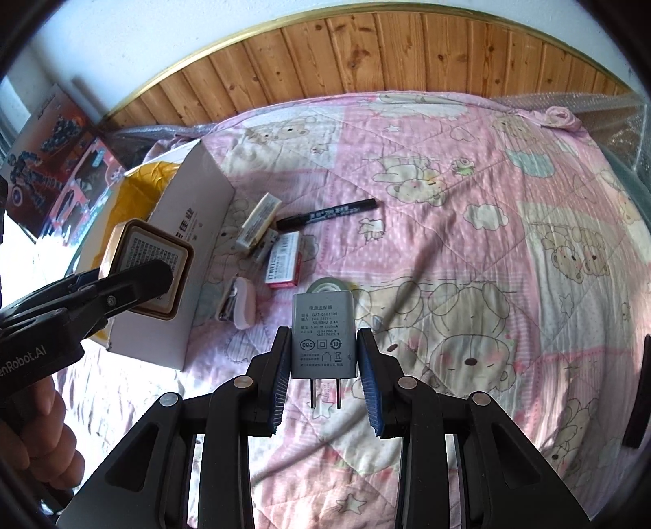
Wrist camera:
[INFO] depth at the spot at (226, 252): 34.5 centimeters.
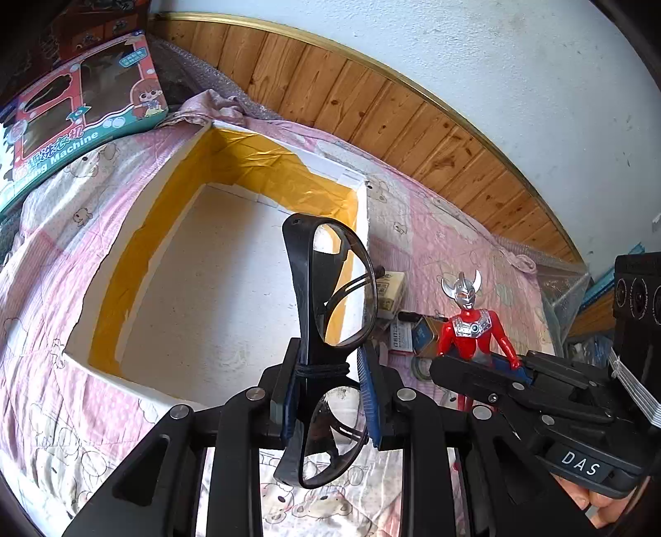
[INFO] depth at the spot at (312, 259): 11.3 centimeters.
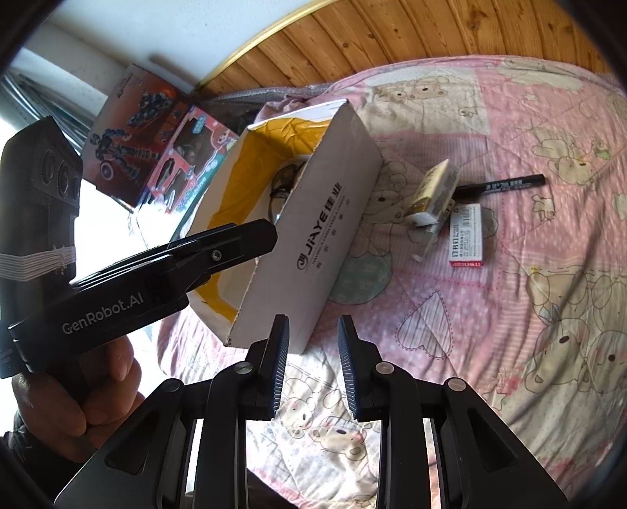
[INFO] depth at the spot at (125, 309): 5.8 centimeters.
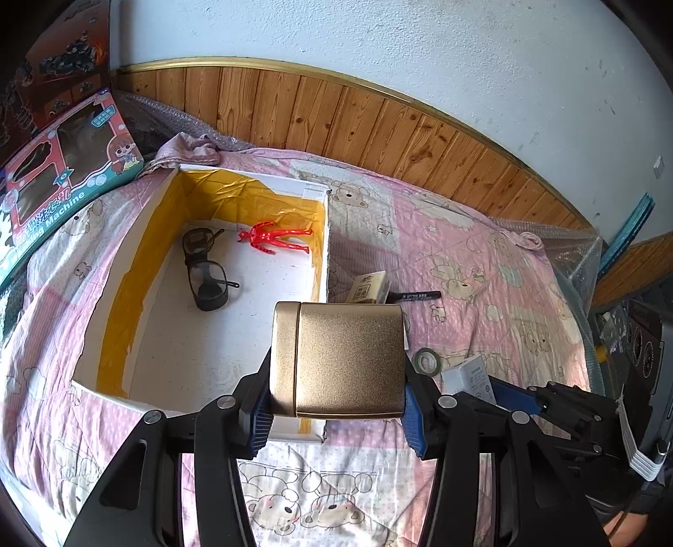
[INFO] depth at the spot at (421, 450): 6.6 centimeters.
